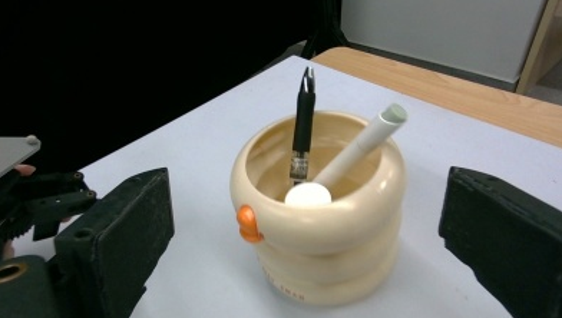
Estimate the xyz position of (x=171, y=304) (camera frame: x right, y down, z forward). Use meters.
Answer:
(-0.083, 0.110, 0.233)

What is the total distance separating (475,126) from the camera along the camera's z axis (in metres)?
0.31

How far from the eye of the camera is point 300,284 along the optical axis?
0.616 feet

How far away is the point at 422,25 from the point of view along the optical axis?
137.2cm

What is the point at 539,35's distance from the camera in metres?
1.08

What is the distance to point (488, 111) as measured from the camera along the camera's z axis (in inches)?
13.98

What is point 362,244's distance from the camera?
0.16m

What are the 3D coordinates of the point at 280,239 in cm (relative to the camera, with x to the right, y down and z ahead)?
(0.0, 4.1, 15.7)

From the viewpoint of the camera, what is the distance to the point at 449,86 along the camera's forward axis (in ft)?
1.32

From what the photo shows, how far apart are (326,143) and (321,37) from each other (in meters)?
1.28

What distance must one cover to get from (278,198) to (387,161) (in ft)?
0.29

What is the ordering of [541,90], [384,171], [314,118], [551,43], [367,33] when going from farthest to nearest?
1. [367,33]
2. [541,90]
3. [551,43]
4. [314,118]
5. [384,171]

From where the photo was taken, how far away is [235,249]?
25.8 cm

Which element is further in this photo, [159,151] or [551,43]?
[551,43]

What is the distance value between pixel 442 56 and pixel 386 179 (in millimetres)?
1467

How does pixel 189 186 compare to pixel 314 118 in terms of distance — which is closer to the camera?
pixel 314 118

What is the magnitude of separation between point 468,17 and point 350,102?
1160 mm

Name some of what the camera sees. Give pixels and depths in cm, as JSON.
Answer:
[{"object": "cream ringed cup", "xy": [318, 231], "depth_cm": 14.8}, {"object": "black pen", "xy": [303, 123], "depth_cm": 19.5}, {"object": "white pen", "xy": [362, 145], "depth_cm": 16.6}]
